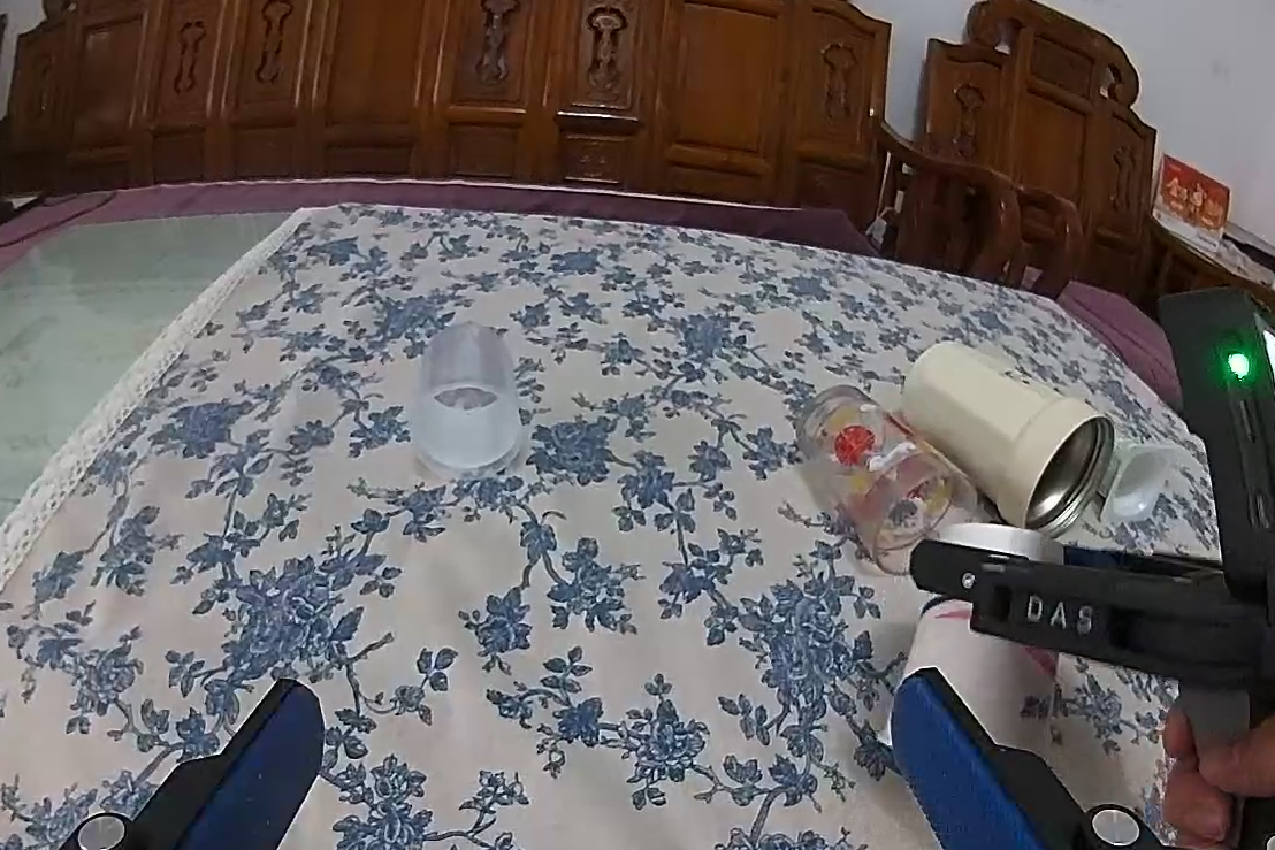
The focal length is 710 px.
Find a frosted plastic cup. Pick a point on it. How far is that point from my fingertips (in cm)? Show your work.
Where the fingertips would meet: pixel (608, 665), depth ≈ 13.1 cm
Frosted plastic cup: pixel (467, 419), depth ≈ 36.9 cm
Ahead = object depth − fingertip depth = 36.9 − 13.1 = 23.8 cm
Right of the fingertips ≈ -7.5 cm
Down from the fingertips ≈ -6.8 cm
Straight-line distance = √(ahead² + right² + down²) = √(23.8² + (-7.5)² + (-6.8)²) = 25.9 cm
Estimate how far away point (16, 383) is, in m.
0.410
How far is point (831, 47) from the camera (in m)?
1.227
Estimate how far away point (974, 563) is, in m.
0.214
